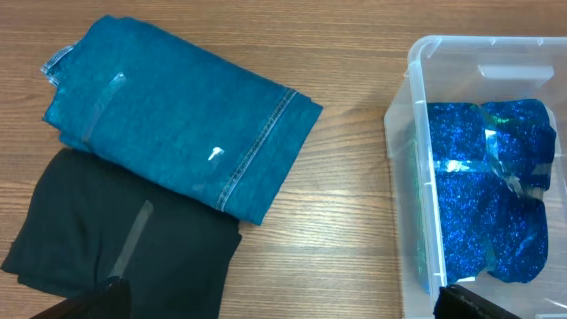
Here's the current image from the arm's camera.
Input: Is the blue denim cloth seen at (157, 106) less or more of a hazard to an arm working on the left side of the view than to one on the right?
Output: More.
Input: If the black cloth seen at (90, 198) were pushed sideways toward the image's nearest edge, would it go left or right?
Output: Left.
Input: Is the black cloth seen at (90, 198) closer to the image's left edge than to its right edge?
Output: Yes.
